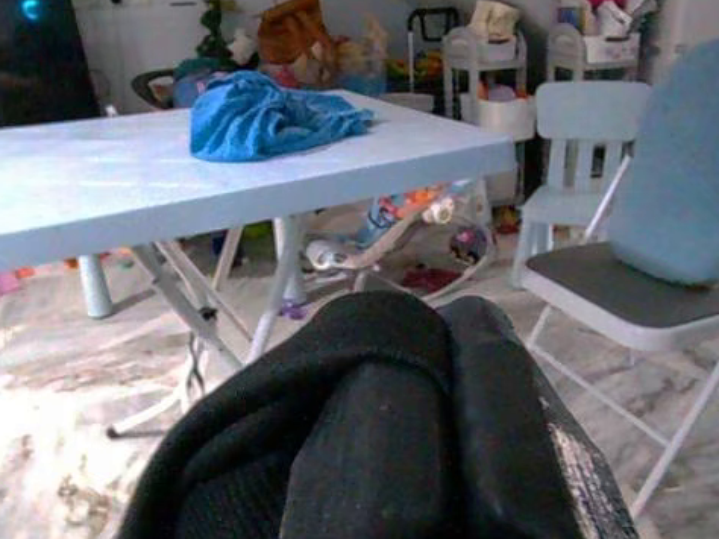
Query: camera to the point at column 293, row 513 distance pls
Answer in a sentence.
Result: In this image, the depth of the point at column 293, row 513 is roughly 6.3 cm.
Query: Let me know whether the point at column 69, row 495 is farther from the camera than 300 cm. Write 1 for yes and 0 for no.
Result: 0
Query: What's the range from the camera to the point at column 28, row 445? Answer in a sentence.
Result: The depth of the point at column 28, row 445 is 141.8 cm.
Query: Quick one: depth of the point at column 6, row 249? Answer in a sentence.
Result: Looking through the camera, the point at column 6, row 249 is about 62.8 cm away.
